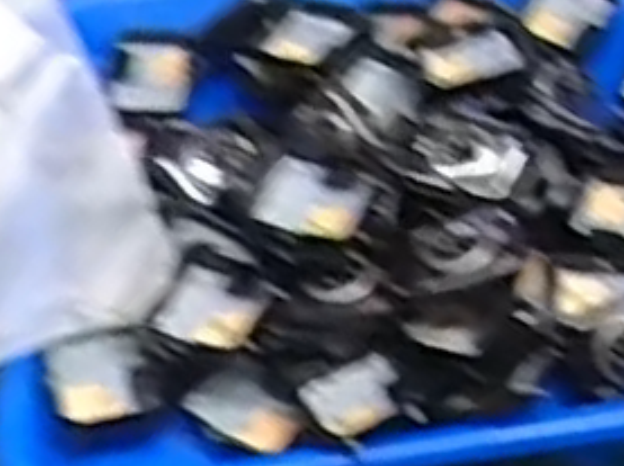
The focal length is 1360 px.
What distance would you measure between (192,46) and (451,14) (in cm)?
11.0

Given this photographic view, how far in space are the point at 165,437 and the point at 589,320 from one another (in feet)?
0.508

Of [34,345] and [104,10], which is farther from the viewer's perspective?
[104,10]

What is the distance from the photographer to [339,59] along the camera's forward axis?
0.556 meters

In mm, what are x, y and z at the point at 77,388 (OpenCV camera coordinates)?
(-81, 53, 481)

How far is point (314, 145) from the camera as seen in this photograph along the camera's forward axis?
1.740 feet

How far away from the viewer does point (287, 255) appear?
1.570ft

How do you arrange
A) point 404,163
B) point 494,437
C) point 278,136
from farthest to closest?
1. point 278,136
2. point 404,163
3. point 494,437

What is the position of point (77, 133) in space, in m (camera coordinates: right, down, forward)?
(-0.088, -0.038, 0.520)

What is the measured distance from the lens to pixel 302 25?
0.564 metres

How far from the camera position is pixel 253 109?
1.861 ft

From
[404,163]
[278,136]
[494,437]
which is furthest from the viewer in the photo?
[278,136]

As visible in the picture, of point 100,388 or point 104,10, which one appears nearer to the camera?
point 100,388

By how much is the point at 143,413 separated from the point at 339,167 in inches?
4.31

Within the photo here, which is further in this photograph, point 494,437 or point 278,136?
point 278,136

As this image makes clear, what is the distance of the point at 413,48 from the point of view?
540mm

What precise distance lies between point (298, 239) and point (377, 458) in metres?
0.081

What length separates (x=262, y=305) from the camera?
0.473 meters

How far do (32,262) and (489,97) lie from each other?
179 millimetres

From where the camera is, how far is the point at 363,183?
483 mm

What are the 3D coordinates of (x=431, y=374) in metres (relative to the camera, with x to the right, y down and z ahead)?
(0.041, 0.048, 0.466)

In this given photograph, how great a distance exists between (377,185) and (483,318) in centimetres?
6.1

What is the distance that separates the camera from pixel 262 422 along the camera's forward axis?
0.479 meters
